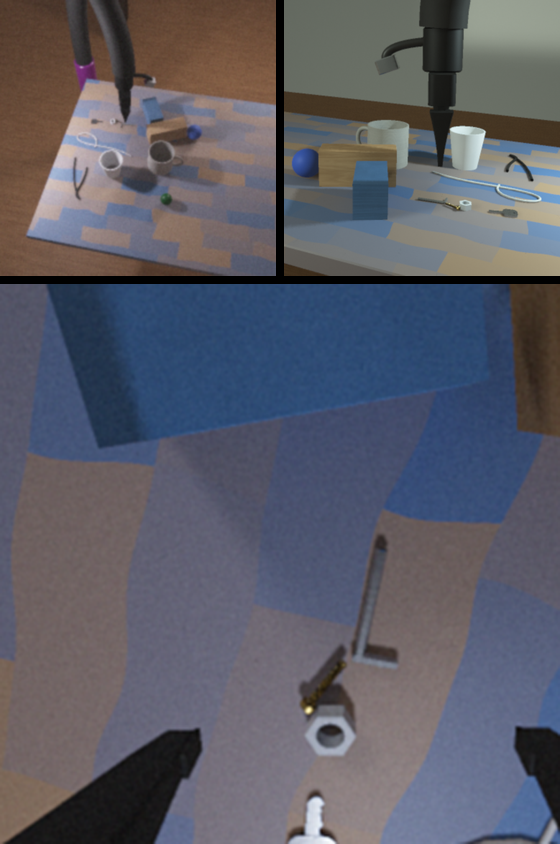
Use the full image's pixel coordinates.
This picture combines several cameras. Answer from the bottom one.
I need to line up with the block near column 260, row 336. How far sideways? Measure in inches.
1.0 in to the left, approximately.
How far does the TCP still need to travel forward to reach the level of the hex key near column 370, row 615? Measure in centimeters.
Still 8.0 cm.
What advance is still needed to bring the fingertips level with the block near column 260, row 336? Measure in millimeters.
21 mm forward.
